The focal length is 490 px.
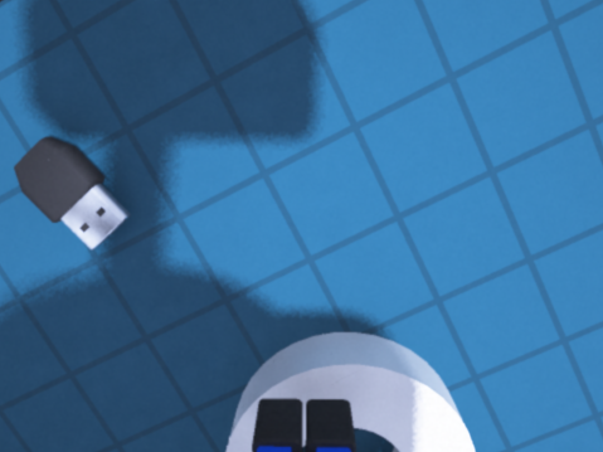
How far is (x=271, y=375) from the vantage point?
0.440 ft

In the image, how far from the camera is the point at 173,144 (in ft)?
0.435

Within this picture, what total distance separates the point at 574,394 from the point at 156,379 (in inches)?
4.96

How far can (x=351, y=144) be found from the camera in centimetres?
13.1

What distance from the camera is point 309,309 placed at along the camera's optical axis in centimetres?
14.2

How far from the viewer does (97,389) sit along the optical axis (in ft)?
0.493

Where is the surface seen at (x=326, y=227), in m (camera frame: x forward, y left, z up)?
(0.137, -0.007, 0.000)

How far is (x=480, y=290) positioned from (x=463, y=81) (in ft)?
0.190

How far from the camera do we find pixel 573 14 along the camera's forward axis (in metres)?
0.123

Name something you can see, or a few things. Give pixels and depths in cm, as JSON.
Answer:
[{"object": "plug", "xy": [69, 190], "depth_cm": 12.8}]

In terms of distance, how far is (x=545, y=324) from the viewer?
0.463 feet

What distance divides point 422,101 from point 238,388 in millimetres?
99

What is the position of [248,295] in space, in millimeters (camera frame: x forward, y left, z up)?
(142, 15, -20)

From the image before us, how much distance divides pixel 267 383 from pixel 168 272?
42 millimetres

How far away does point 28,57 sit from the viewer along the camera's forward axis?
0.422ft
